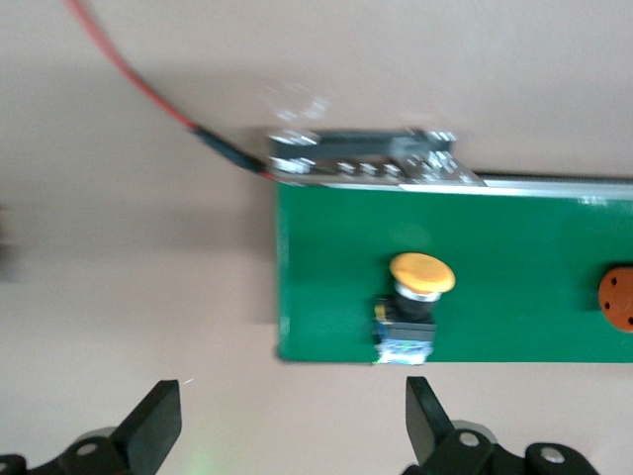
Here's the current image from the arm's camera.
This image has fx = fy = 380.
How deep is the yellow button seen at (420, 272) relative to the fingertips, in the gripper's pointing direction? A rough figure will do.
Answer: Approx. 0.10 m.
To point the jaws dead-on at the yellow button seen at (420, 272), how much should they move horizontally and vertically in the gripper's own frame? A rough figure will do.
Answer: Right by 0.08 m, then up by 0.03 m.
